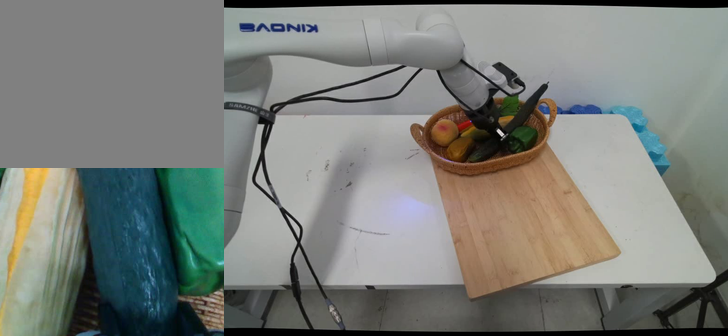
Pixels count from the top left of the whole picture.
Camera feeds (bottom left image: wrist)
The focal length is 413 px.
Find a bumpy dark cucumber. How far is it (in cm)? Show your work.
Position in the image: (126, 225)
Endpoints: (93, 258), (169, 243)
Size in pixels = sqrt((169 - 93)**2 + (258 - 243)**2) = 77 px
True size ~ 3.5 cm
Depth = focal length * true size / size in pixels = 413 * 3.5 / 77 = 18.8 cm
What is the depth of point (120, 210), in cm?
18.2
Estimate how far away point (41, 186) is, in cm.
19.3
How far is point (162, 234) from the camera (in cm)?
18.6
